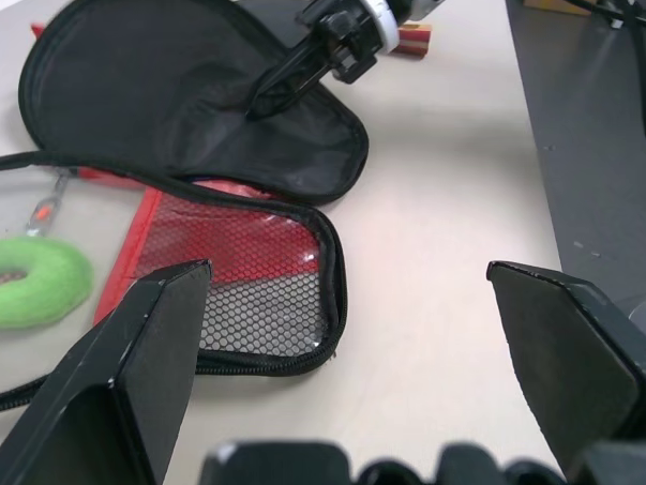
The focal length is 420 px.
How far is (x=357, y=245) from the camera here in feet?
0.845

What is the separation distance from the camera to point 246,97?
32.8cm

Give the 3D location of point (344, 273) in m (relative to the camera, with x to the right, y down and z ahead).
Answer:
(0.012, 0.017, 0.234)

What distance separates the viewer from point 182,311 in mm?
82

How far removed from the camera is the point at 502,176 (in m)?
0.311

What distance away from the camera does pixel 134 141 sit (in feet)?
0.970

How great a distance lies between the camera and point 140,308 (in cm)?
7.0

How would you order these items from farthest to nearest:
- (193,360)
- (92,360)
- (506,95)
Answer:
(506,95), (193,360), (92,360)

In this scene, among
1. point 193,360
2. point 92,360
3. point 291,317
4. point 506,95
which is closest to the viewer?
point 92,360

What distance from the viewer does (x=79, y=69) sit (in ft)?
1.005

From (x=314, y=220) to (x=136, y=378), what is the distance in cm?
20.0

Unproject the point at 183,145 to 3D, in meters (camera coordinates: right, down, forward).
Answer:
(-0.099, -0.069, 0.297)

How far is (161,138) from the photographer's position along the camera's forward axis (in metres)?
0.299

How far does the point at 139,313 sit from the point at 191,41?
12.66 inches

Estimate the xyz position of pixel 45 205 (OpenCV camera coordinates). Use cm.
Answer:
(-17.7, -2.4, 26.4)

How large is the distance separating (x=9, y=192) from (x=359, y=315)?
0.783 feet

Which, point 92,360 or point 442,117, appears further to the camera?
point 442,117

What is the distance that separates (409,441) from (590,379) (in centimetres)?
13.7

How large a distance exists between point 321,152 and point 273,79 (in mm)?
62

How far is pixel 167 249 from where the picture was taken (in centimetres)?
23.7

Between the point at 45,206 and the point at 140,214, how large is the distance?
6.8 cm

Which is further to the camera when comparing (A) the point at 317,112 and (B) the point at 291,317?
(A) the point at 317,112
